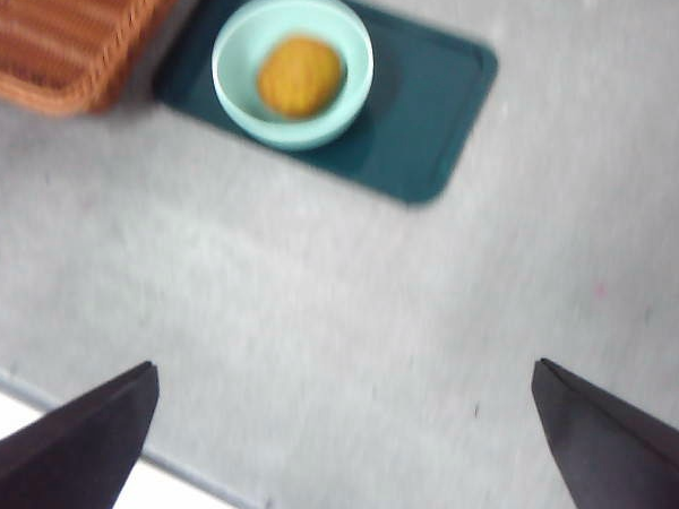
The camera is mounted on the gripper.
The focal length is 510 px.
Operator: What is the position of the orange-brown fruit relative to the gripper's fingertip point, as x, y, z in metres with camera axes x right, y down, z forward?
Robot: (-0.035, -0.164, 0.264)
